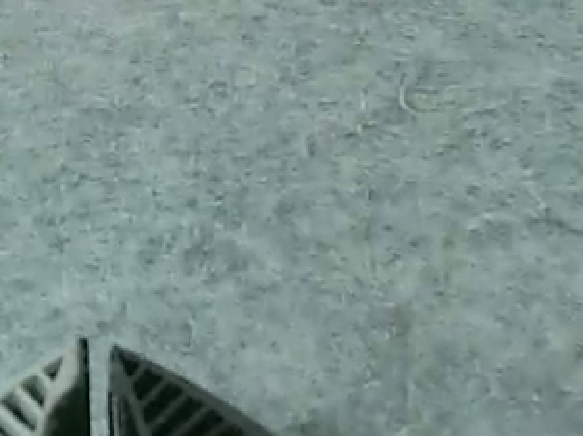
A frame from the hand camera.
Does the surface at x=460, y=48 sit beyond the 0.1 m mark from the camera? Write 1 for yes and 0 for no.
1
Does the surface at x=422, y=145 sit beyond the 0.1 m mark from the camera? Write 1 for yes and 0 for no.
1
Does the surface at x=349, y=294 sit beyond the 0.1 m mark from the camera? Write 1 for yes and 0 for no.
1
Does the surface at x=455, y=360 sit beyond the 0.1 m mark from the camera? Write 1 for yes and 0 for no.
1
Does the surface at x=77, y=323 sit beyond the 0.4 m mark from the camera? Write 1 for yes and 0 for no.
0
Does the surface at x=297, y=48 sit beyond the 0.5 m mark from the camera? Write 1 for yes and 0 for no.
0
